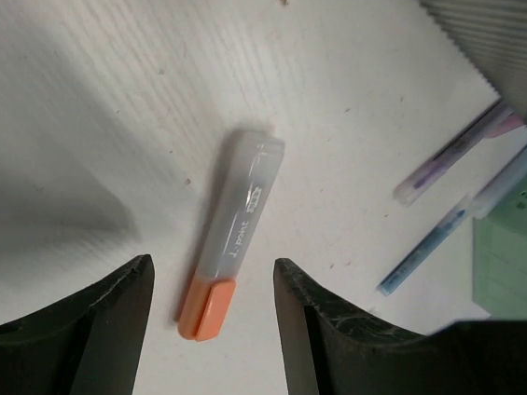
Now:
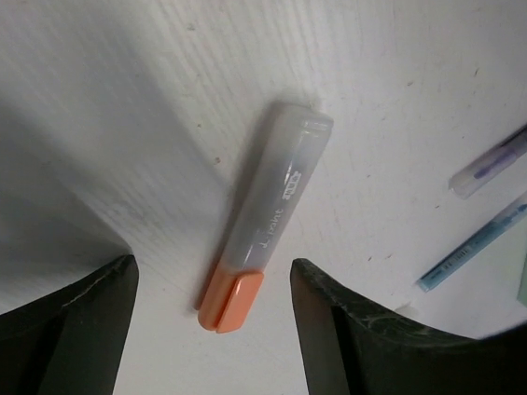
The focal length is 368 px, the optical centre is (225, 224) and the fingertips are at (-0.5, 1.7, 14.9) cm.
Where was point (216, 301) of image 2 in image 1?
[194, 310]
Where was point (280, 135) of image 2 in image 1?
[240, 157]
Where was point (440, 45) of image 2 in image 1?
[368, 78]
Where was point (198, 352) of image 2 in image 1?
[179, 365]
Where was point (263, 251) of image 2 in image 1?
[234, 261]
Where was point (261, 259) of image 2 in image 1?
[232, 268]
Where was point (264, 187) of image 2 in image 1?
[230, 203]
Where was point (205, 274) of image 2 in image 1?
[183, 285]
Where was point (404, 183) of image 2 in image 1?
[354, 196]
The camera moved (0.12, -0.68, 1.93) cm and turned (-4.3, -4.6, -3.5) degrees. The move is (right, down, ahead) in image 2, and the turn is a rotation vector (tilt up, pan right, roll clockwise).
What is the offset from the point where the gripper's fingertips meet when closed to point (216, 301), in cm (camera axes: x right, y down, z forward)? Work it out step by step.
Same point in image 1: (194, 310)
Lens distortion: small
Without the rotation = (194, 310) rotated by (4.3, 4.6, 3.5) degrees = (220, 280)
Shift in y = 280 - 301 = -21 px
Pixels from centre = 280 - 224 = 56 px
Depth = (focal length * move down - pixels from centre * move ahead) / shift = (368 * (-0.68) - 56 * 1.93) / (-21) = (-250.24 - 108.08) / (-21) = -358.32 / (-21) = 17.1 cm
Right of the camera = (x - centre x) * depth / focal length = (216 - 225) * 17.1 / 368 = -0.4 cm
Down from the camera = (y - centre y) * depth / focal length = (301 - 224) * 17.1 / 368 = 3.6 cm
From the fingertips = (right, down, depth) - fingertips = (-0.4, 3.6, 17.1) - (-0.5, 1.7, 14.9) = (0.1, 1.9, 2.2) cm
Between the fingers? no
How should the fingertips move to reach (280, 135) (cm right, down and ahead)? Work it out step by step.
Same point in image 1: (240, 157)
Lens distortion: small
Without the rotation = (240, 157) rotated by (4.3, 4.6, 3.5) degrees = (275, 129)
Shift in y = 129 - 135 = -6 px, too small to triangulate
Depth by eye: about 13.2 cm
Right of the camera = (x - centre x) * depth / focal length = (280 - 225) * 13.2 / 368 = 2.0 cm
Down from the camera = (y - centre y) * depth / focal length = (135 - 224) * 13.2 / 368 = -3.2 cm
From the fingertips = (right, down, depth) - fingertips = (2.0, -3.2, 13.2) - (-0.5, 1.7, 14.9) = (2.5, -4.9, -1.7) cm
Between the fingers? no
